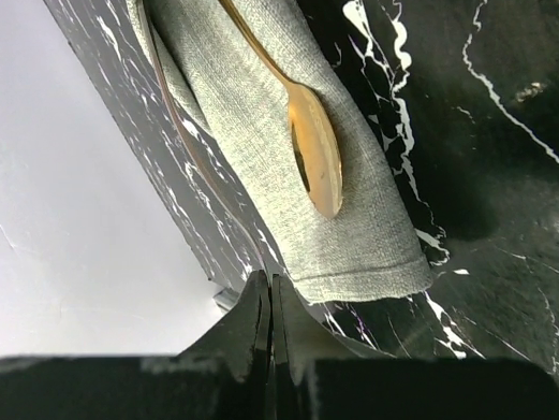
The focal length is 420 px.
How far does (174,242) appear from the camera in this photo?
0.685m

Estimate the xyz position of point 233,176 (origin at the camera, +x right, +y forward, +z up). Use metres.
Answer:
(-0.033, 0.301, 0.023)

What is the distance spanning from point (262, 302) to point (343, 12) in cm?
9.2

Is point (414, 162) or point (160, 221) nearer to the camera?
point (414, 162)

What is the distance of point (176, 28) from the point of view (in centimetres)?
17.0

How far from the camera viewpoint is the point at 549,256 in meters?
0.114

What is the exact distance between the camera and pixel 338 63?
0.147 meters

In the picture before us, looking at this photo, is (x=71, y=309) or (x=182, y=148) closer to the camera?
(x=182, y=148)

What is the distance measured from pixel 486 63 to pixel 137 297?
649 mm

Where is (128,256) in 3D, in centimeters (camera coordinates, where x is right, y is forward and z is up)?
(-23.9, 65.7, -7.3)

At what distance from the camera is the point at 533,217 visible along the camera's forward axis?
0.113m

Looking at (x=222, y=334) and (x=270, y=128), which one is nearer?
(x=222, y=334)

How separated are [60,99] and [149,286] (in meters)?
0.312

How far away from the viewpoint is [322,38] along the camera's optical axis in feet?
0.481

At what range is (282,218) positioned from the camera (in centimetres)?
18.5

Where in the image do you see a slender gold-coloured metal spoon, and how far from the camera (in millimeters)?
(317,160), 133 millimeters

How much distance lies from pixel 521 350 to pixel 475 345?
0.022 metres

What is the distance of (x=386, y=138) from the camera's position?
145 mm
